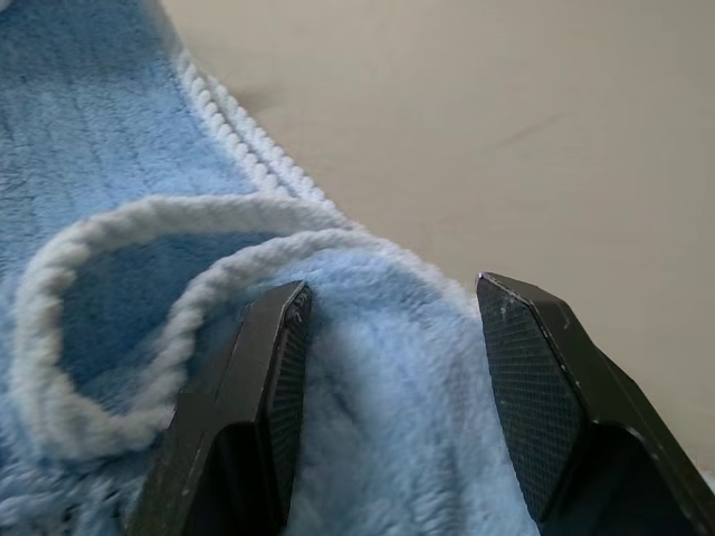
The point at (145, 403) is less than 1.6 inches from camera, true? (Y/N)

N

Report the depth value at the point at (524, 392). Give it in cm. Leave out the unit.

7.4

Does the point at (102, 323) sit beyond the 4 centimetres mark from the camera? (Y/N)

Y

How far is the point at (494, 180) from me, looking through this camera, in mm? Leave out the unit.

154

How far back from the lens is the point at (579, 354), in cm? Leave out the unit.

6.7

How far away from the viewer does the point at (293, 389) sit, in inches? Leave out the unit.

2.9

